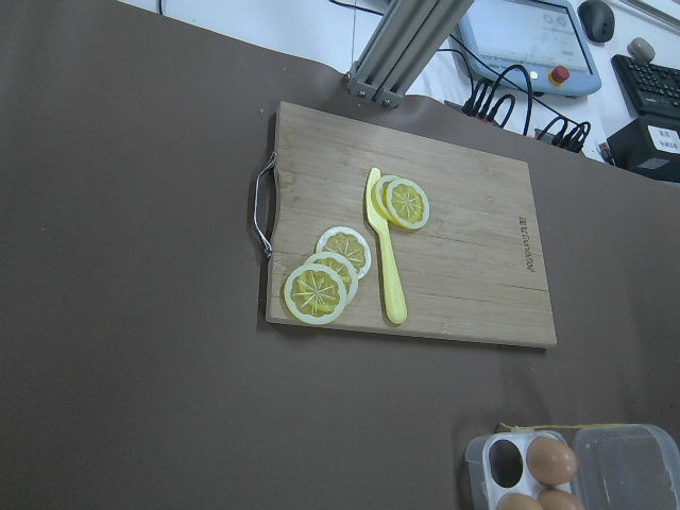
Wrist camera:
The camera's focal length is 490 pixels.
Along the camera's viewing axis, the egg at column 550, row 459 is 457 mm out.
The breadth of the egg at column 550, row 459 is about 44 mm.
